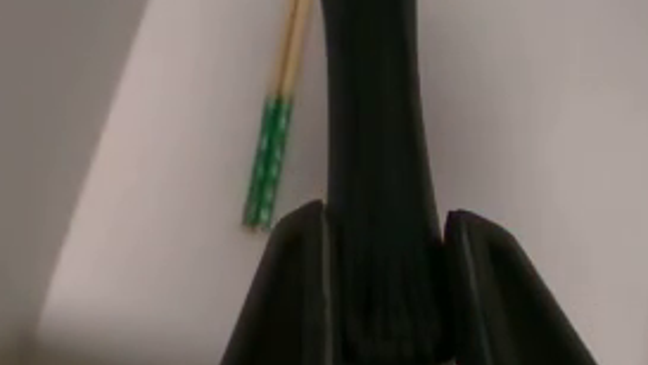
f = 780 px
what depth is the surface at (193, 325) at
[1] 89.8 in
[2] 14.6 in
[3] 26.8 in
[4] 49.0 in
2
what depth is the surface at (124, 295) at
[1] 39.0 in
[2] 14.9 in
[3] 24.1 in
2
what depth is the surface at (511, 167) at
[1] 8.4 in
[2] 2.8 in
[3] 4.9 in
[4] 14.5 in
4
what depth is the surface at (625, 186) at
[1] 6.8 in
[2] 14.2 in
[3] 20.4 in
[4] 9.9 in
2
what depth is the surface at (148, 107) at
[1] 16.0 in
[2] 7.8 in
1
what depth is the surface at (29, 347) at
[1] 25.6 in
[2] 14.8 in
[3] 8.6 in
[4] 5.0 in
2
